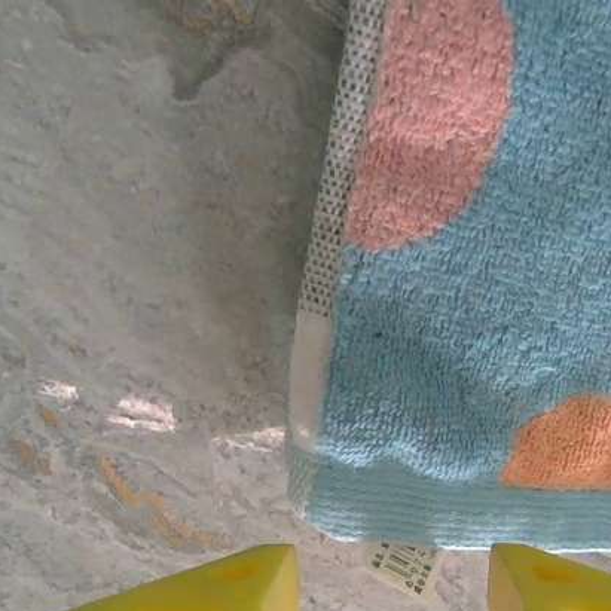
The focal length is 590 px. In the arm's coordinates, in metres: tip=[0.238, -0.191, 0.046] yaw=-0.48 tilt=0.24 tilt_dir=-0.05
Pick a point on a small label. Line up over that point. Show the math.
Small label: pixel (403, 565)
Going straight down, the gripper lands at: (368, 499)
Gap right in the picture ≈ 0.010 m
Gap up in the picture ≈ -0.025 m
Picture right, in the arm's axes = (cos(yaw), sin(yaw)) = (cos(-0.48), sin(-0.48)) = (0.887, -0.462)
Picture up, in the arm's axes = (-sin(yaw), cos(yaw)) = (0.462, 0.887)
Move = gap right × picture right + gap up × picture up = 0.010 × (0.887, -0.462) + (-0.025) × (0.462, 0.887) = (-0.003, -0.027) m
Goal = tip + move = (0.238, -0.191) + (-0.003, -0.027) = (0.235, -0.218) m
Distance to move = √((-0.003)² + (-0.027)²) = 0.027 m
Lined up to begin with (within 0.02 m)? 0.027 ≥ 0.02, so no
